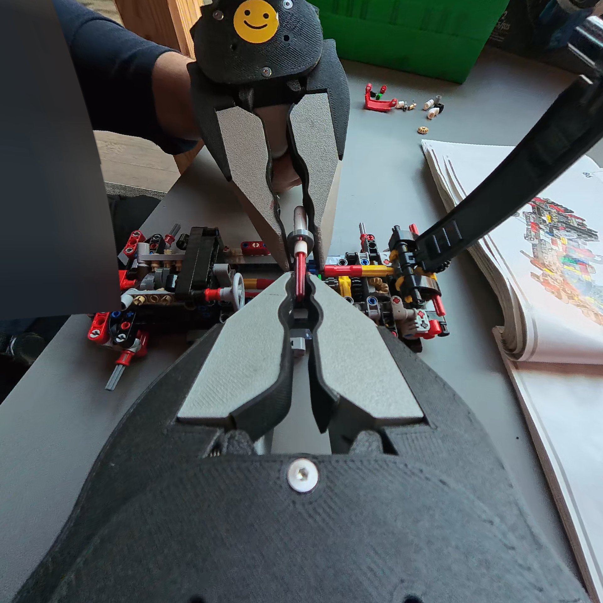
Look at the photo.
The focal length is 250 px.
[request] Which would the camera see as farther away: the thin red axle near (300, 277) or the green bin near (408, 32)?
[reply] The green bin
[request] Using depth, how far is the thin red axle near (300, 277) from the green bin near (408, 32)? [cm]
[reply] About 49 centimeters
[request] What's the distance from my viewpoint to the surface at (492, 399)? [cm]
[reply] About 16 centimeters
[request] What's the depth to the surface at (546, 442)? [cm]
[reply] About 15 centimeters
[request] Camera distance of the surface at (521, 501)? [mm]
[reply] About 137 millimeters
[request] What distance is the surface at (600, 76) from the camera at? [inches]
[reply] About 3 inches
